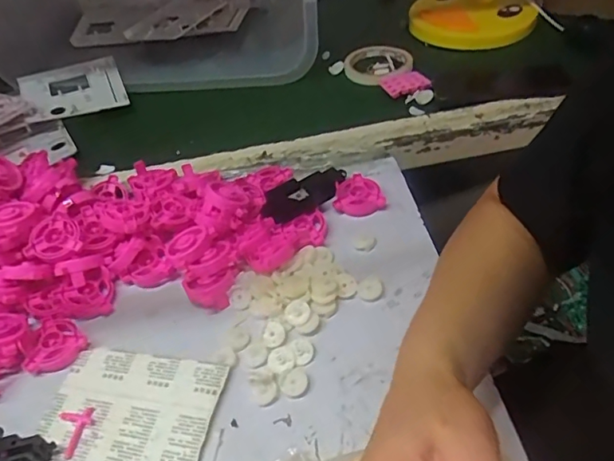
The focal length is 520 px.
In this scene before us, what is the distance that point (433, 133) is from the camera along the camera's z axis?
2.054 ft

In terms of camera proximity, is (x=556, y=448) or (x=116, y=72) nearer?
(x=556, y=448)

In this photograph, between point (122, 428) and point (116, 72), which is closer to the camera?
point (122, 428)

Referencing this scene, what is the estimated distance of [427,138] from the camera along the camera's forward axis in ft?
2.058

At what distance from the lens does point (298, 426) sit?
41.0cm

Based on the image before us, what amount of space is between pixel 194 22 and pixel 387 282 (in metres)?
0.595

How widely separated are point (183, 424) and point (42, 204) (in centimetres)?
28.9

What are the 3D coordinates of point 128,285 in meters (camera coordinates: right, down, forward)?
(-0.181, 0.056, 0.529)

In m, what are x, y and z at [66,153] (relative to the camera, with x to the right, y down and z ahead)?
(-0.323, -0.103, 0.699)

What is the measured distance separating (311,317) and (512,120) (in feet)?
1.179

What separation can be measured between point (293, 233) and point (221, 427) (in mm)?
203

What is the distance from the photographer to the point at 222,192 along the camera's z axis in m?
0.547

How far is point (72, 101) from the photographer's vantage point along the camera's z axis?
756 mm

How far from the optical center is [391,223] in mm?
544

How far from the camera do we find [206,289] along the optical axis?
489mm

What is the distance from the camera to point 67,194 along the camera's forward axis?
0.556 m

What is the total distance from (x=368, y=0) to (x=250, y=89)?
436 mm

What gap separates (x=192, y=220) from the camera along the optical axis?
0.535 m

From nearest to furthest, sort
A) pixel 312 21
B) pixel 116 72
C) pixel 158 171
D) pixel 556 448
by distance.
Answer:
pixel 556 448 < pixel 158 171 < pixel 312 21 < pixel 116 72

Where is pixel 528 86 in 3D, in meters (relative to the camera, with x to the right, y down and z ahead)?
(0.289, -0.188, 0.681)

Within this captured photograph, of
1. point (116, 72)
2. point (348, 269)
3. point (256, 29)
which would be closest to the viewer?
point (348, 269)

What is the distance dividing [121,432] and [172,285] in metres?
0.154
